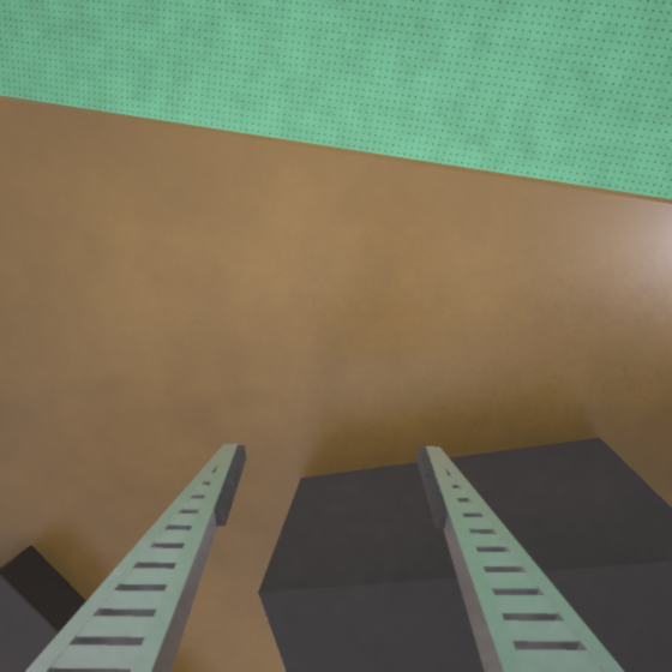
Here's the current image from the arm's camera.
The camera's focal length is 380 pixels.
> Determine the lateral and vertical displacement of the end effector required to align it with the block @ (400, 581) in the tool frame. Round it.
2 cm right, 4 cm down
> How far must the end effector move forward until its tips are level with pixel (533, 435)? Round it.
5 cm
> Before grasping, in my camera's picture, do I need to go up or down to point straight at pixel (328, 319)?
up
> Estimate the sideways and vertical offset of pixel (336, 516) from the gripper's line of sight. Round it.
0 cm right, 6 cm down
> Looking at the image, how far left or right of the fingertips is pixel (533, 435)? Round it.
9 cm right
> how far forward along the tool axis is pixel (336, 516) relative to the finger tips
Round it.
3 cm
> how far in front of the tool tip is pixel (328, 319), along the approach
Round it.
7 cm
